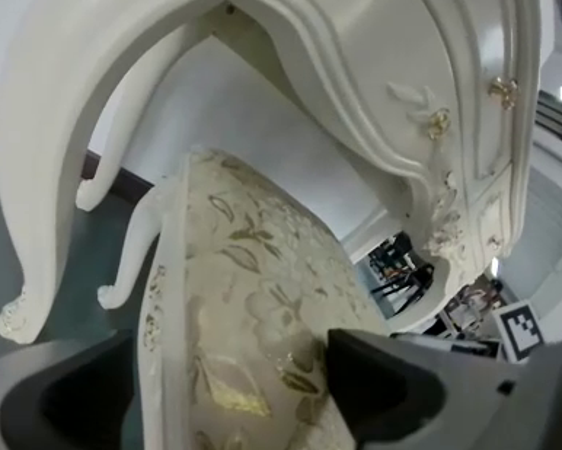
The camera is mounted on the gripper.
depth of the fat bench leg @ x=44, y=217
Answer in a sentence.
The depth of the fat bench leg @ x=44, y=217 is 10.9 cm.

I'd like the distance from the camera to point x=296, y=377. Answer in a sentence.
Point x=296, y=377 appears at a camera distance of 9.4 cm.

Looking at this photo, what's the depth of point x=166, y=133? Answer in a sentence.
The camera is separated from point x=166, y=133 by 50.9 cm.

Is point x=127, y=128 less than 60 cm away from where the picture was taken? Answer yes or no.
yes

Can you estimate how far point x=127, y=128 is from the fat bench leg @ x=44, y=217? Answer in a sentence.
The fat bench leg @ x=44, y=217 and point x=127, y=128 are 34.5 cm apart.

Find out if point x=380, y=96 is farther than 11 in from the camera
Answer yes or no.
no

